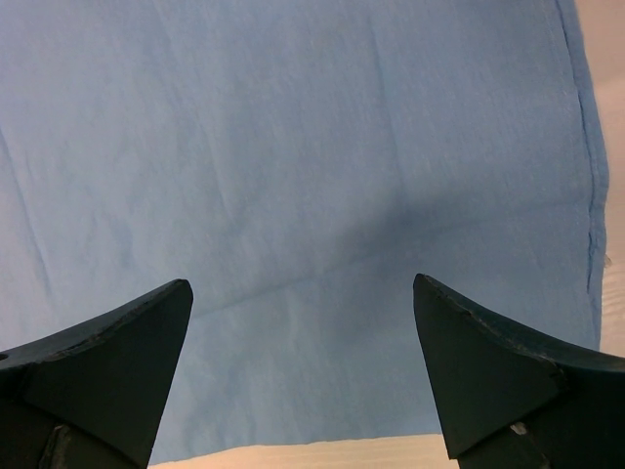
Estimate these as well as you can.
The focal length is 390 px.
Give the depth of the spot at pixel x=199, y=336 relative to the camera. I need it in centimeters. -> Approximately 25.3 cm.
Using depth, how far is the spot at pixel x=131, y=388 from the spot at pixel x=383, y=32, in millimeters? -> Approximately 190 mm.
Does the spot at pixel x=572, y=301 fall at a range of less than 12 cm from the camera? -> Nope
